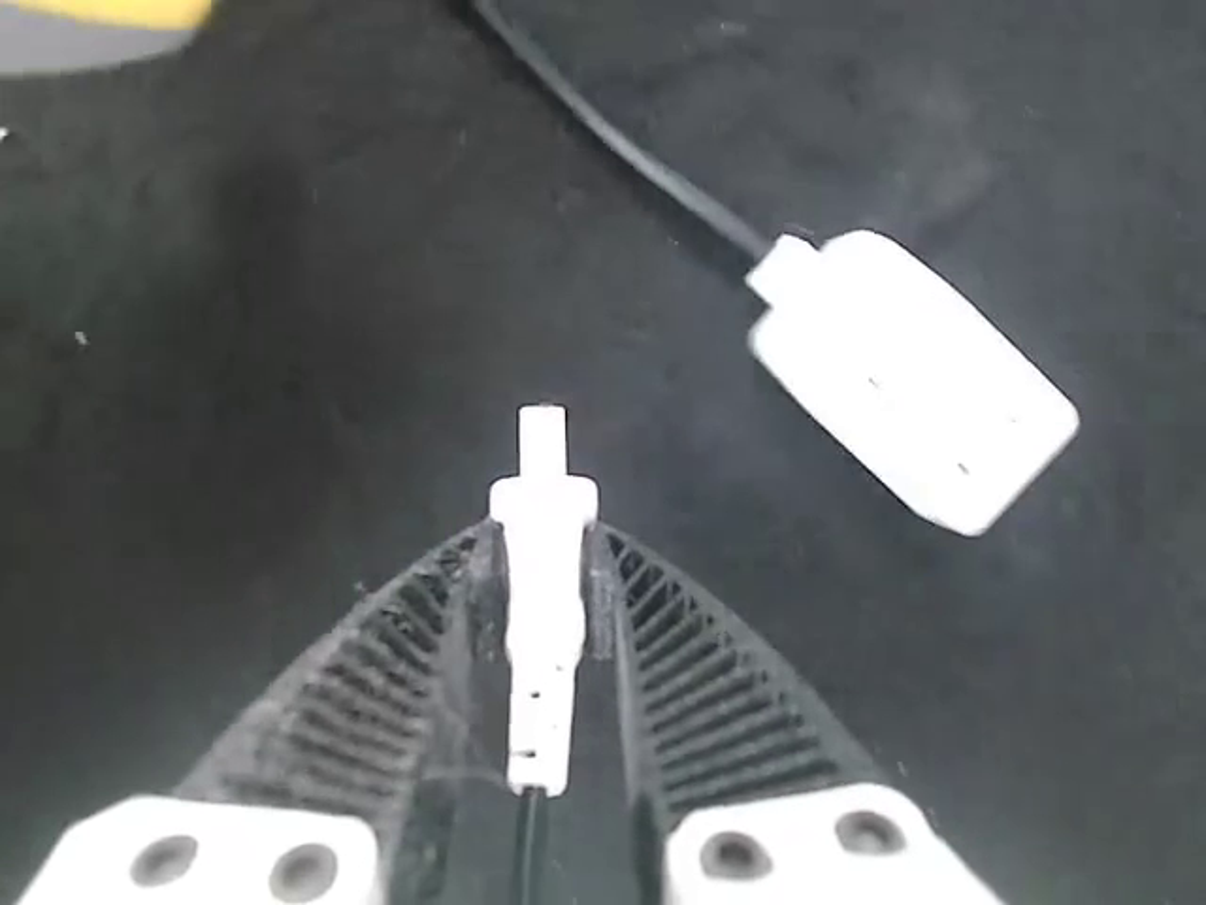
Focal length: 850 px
How about the white outlet socket, does it exceed 0.7 inches across? (Y/N) Y
what depth is the white outlet socket at
Use inches. No need to be exact. Leave out the unit. 6
Could you tell me how far apart the white outlet socket at (x=914, y=376) and the white two-prong plug at (x=536, y=623) really are? Use inches. No need to be exact. Leave out the unit. 3
